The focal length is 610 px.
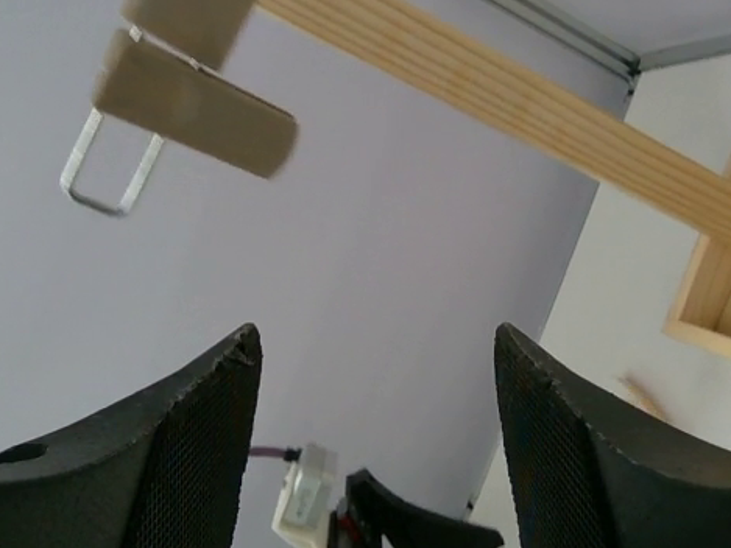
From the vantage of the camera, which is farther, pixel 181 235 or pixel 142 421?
pixel 181 235

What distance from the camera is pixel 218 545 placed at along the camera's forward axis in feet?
0.37

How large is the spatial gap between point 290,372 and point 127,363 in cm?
19.5

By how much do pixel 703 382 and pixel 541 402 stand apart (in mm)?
526

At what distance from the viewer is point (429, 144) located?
2.561ft

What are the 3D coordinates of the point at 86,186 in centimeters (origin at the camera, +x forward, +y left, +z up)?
(69.0, 31.2, 9.9)

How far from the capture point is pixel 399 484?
2.823 ft

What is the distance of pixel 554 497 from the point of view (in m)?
0.10

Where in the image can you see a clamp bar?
[206, 13]

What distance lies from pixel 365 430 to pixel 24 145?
53.5cm

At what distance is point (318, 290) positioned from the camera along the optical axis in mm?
778

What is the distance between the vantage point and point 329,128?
0.74m

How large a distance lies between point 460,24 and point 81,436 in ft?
2.54

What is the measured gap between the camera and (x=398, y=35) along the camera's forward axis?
0.40 meters

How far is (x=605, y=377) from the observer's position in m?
0.66

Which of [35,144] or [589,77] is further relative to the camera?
[589,77]

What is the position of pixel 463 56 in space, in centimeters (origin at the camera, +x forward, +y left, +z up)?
(41.4, -6.8, 15.0)

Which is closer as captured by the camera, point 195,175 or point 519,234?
point 195,175
